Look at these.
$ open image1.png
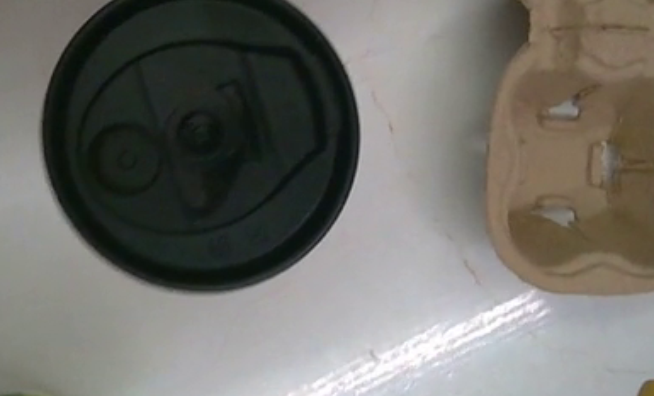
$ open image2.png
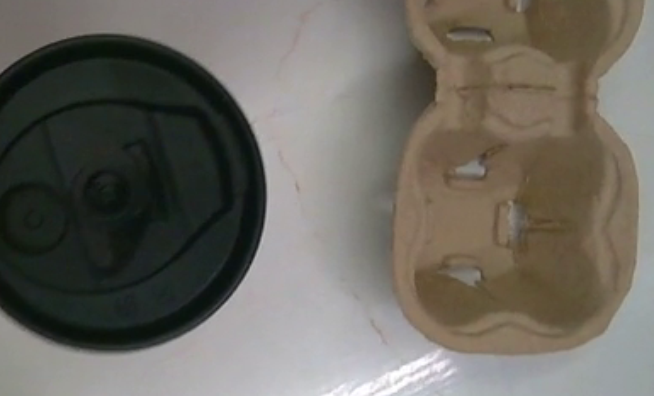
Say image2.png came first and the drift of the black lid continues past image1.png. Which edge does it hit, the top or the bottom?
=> The top.
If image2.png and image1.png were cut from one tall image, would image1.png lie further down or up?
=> Down.
